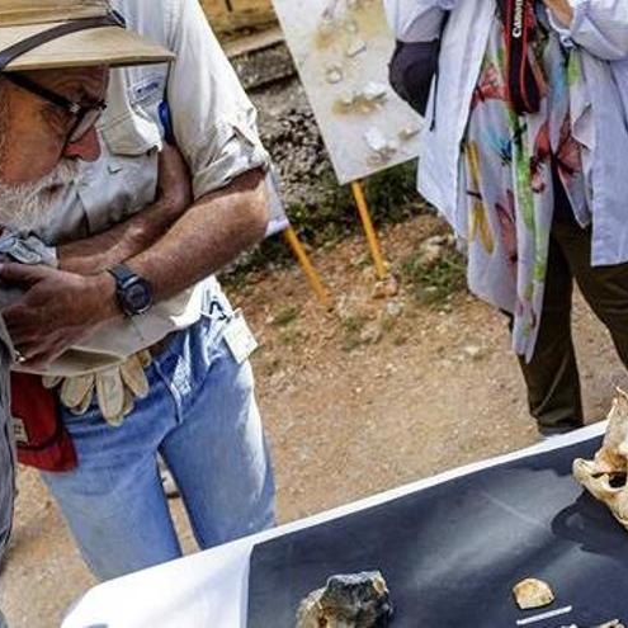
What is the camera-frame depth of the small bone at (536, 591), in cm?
169.9
